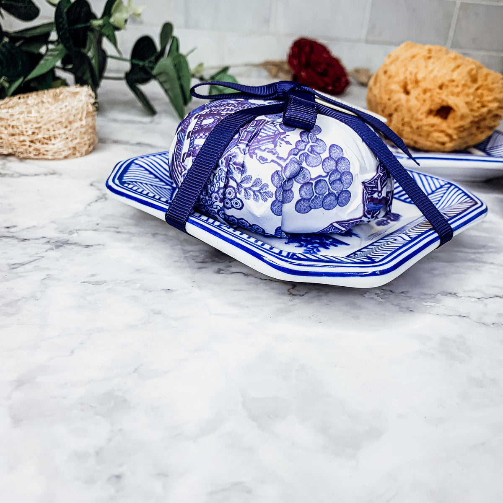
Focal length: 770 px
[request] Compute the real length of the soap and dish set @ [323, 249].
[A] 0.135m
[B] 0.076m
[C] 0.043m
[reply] A
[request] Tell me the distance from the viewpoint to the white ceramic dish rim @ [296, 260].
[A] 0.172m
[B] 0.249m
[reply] B
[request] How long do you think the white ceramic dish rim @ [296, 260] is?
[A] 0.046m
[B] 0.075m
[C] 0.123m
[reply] C
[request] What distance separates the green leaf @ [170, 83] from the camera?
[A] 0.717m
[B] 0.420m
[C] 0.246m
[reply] B
